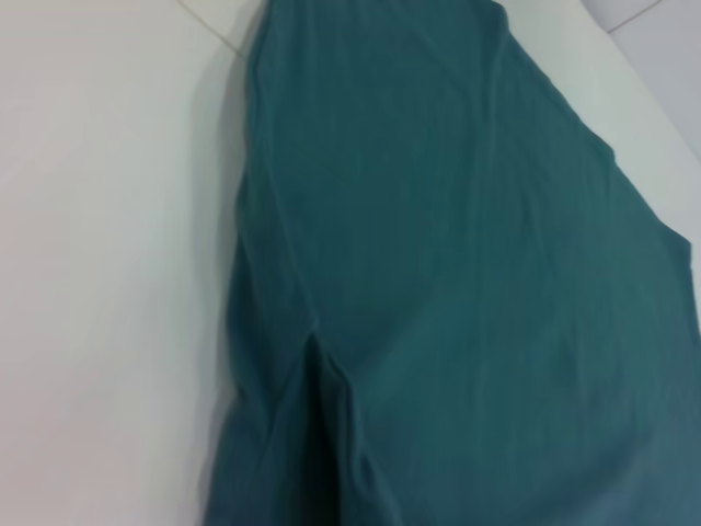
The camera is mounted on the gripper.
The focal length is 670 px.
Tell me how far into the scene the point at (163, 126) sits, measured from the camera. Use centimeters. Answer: 24.6 centimeters
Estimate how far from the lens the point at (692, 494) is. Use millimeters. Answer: 478 millimeters
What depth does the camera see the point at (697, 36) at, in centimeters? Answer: 88.2 centimeters
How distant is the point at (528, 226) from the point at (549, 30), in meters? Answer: 0.329 meters
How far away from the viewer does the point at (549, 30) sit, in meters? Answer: 0.687 meters
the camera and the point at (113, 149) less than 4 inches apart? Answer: no
